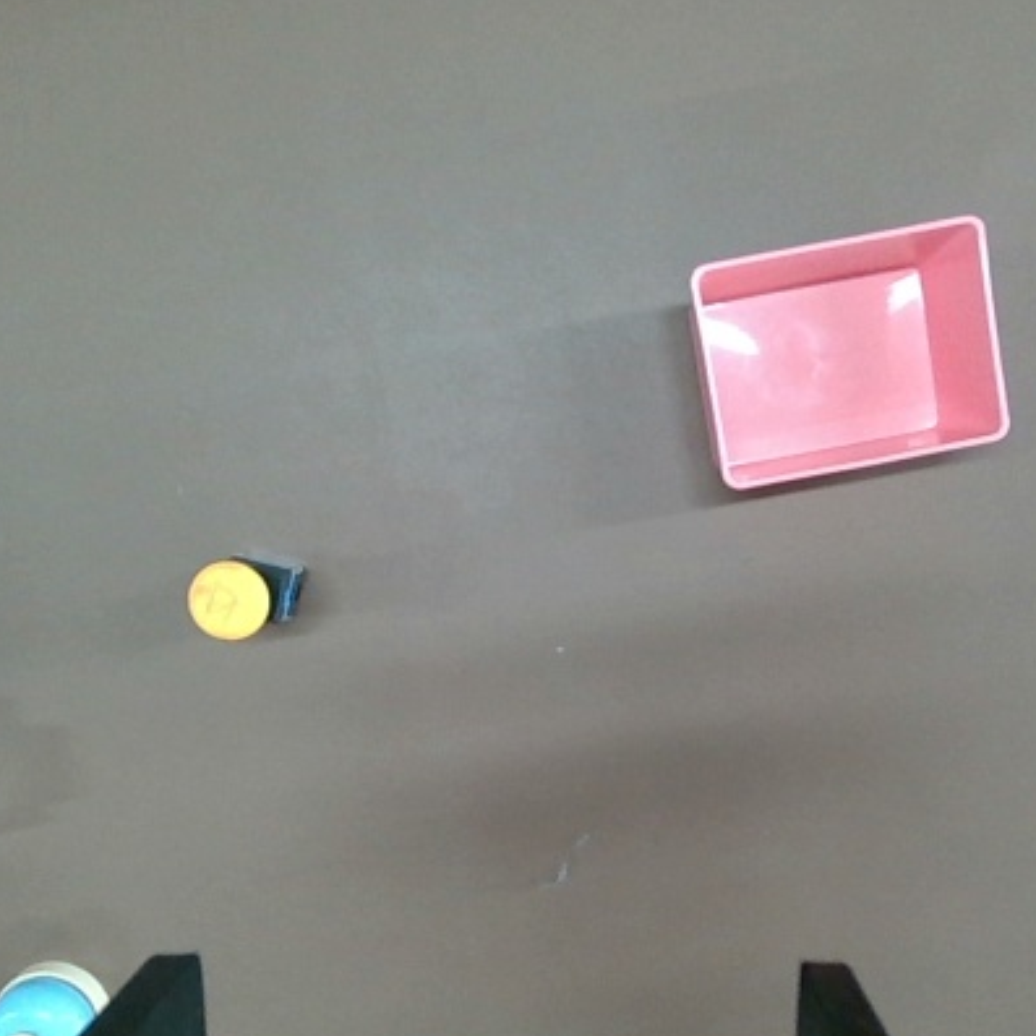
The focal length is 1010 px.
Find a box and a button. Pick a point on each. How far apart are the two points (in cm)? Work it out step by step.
Box: pixel (852, 350), depth: about 55.6 cm
Button: pixel (228, 598), depth: about 49.3 cm
Difference in the image plane: about 35.0 cm
Depth difference = 55.6 - 49.3 = 6.3 cm
Straight-line distance = sqrt(difference in the image plane^2 + depth difference^2) = sqrt(35.0^2 + 6.3^2) = 35.6 cm
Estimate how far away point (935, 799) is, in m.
0.597
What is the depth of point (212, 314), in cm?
54.7
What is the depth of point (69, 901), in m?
0.593
